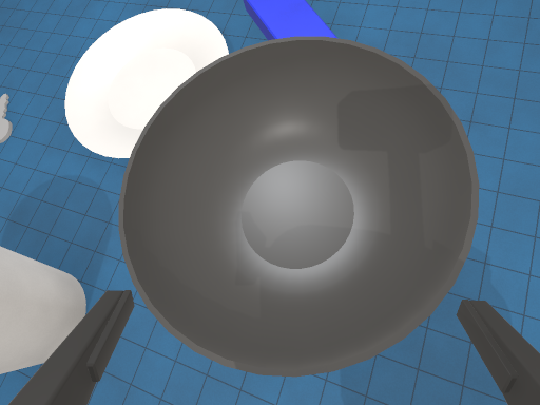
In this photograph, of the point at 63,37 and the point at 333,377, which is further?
the point at 63,37

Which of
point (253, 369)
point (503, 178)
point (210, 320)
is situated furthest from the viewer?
point (503, 178)

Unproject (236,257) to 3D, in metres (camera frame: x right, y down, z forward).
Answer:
(-0.022, 0.036, 0.236)

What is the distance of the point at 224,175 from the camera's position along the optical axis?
0.254m

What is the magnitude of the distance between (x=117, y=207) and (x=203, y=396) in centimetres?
14.8

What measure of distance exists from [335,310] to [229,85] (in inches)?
6.12

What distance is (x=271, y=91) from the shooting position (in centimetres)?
24.5

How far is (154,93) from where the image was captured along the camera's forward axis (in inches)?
11.83

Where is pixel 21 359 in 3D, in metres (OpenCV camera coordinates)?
(-0.142, 0.090, 0.207)

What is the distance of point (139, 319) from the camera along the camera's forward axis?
0.242 metres

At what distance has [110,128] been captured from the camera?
29.2cm

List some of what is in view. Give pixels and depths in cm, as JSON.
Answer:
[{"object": "plate", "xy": [136, 76], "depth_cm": 31.1}, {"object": "bowl", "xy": [299, 206], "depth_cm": 24.1}, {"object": "block", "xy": [286, 18], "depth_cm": 27.5}]

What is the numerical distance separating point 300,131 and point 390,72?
0.072m

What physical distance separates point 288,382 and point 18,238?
23.4 cm

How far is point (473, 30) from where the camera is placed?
0.861 feet

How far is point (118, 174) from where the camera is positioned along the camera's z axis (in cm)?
28.5

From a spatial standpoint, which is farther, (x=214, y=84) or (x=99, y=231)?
(x=99, y=231)

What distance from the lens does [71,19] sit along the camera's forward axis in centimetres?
36.1
